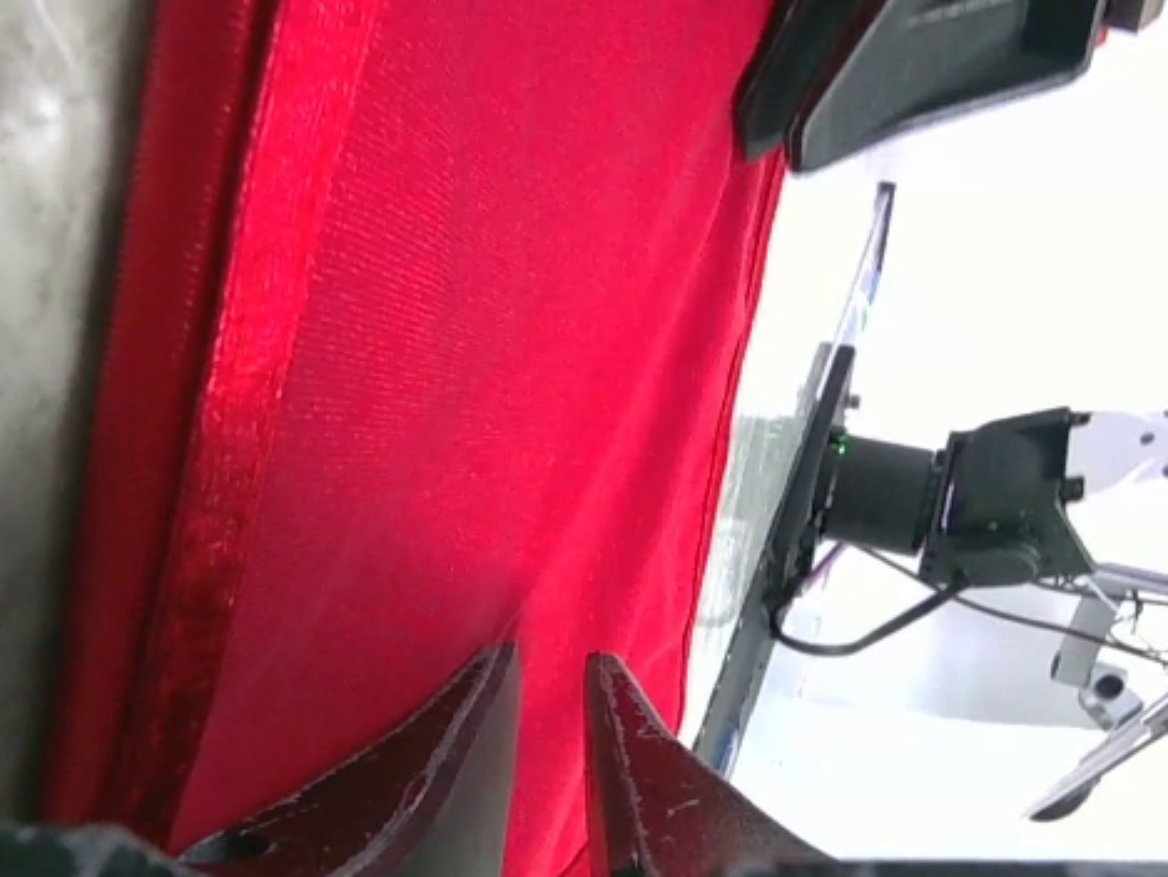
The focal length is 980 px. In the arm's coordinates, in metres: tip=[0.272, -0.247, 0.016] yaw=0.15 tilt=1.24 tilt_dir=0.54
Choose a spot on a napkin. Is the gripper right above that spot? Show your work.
Napkin: at (459, 327)
Spot straight below the gripper: (488, 660)
Offset right in the picture ≈ -0.009 m
Offset up in the picture ≈ 0.056 m
Picture right, in the arm's axes = (cos(yaw), sin(yaw)) = (cos(0.15), sin(0.15)) = (0.989, 0.149)
Picture up, in the arm's axes = (-sin(yaw), cos(yaw)) = (-0.149, 0.989)
Move = offset right × picture right + offset up × picture up = -0.009 × (0.989, 0.149) + 0.056 × (-0.149, 0.989) = (-0.017, 0.054) m
Goal = tip + move = (0.272, -0.247) + (-0.017, 0.054) = (0.255, -0.193) m
Length of the move = √((-0.017)² + 0.054²) = 0.057 m
Lined up (within 0.02 m)? 0.057 ≥ 0.02, so no
